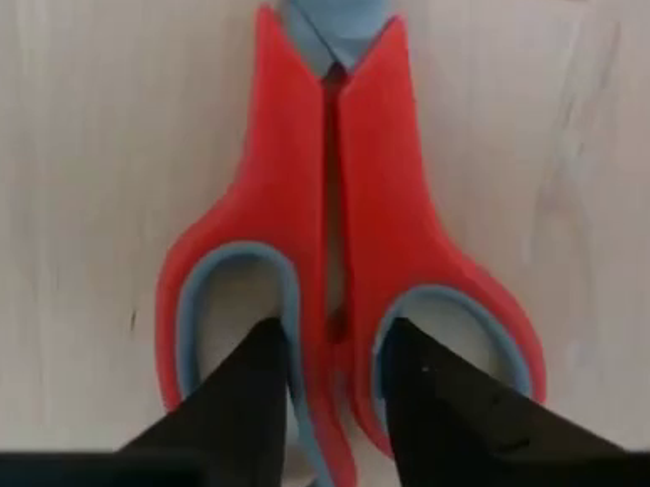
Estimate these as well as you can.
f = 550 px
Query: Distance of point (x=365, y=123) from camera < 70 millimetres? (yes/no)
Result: No
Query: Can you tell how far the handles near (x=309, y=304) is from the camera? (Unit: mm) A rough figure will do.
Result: 96 millimetres
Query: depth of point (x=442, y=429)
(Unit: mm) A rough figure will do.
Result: 73 millimetres
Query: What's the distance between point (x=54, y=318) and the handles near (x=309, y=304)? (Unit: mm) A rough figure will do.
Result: 47 millimetres
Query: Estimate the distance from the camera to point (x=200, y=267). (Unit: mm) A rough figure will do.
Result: 92 millimetres
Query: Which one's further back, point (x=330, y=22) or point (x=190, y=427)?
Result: Point (x=330, y=22)
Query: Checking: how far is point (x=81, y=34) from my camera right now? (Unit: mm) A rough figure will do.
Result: 79 millimetres
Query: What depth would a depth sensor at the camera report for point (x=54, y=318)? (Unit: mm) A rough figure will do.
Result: 95 millimetres
